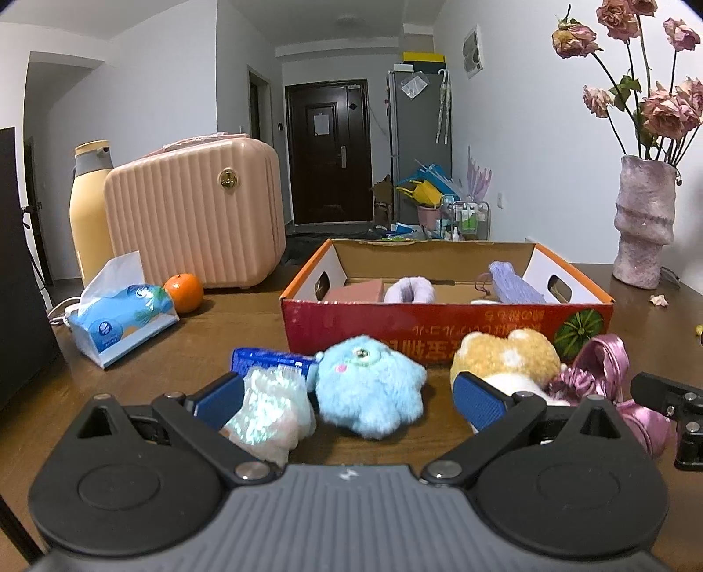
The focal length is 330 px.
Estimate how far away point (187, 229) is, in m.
0.460
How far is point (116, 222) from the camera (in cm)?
45.3
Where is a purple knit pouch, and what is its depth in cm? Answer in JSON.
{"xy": [514, 288], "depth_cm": 34.7}
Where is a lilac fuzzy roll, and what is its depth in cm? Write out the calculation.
Pixel: (409, 288)
Endpoints: (387, 290), (434, 290)
Span in pixels = 434 - 387 = 47 px
Actual span ≈ 5.1 cm
Distance from the camera = focal length * actual span / span in pixels = 330 * 5.1 / 47 = 35.8 cm
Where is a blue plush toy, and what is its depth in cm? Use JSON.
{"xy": [369, 398], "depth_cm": 22.4}
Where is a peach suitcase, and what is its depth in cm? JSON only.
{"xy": [193, 211], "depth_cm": 44.8}
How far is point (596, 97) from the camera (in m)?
0.395
